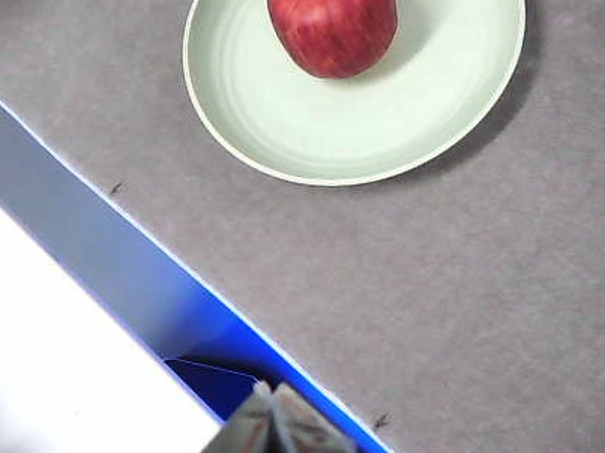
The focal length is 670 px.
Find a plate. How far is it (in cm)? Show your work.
Pixel: (442, 86)
Edges: (182, 53), (520, 53)
Apparent size = 520 − 182 = 338 px
Actual size ≈ 20.1 cm
Distance = focal length × actual size / apparent size = 670 × 20.1 / 338 = 39.8 cm
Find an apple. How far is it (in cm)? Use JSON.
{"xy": [332, 3], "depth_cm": 35.8}
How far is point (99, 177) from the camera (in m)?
0.44
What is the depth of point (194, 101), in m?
0.42
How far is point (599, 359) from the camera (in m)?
0.34
